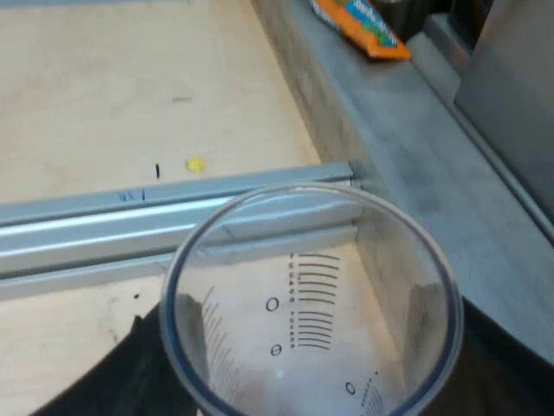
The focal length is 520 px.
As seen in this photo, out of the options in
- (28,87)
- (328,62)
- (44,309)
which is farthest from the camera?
(28,87)

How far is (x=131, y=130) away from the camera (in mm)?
310

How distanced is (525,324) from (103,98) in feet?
0.889

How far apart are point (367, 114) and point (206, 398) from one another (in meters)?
0.197

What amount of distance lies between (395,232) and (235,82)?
27.3cm

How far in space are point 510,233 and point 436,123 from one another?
2.77 inches

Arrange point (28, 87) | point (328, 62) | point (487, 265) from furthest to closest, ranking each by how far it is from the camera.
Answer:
point (28, 87), point (328, 62), point (487, 265)

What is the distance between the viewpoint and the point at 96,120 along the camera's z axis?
31.4 centimetres

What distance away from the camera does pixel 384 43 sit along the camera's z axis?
280 millimetres

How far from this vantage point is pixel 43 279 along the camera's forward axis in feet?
0.736

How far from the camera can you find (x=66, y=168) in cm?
28.4

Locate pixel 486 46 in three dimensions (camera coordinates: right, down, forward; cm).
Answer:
(9.1, -7.9, 23.9)

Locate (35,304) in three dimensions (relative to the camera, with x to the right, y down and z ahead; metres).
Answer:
(-0.105, 0.035, 0.225)

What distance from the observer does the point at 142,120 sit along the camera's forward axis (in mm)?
318

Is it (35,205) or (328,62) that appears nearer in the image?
(35,205)

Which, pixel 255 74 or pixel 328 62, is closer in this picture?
pixel 328 62

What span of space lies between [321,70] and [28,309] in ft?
0.599

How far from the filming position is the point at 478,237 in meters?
0.200

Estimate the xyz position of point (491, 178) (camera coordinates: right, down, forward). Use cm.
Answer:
(8.8, -1.8, 22.3)

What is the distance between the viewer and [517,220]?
0.679 ft

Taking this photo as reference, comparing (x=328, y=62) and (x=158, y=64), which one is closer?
(x=328, y=62)

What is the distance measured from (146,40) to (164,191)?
193 millimetres

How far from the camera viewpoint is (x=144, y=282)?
0.778 feet
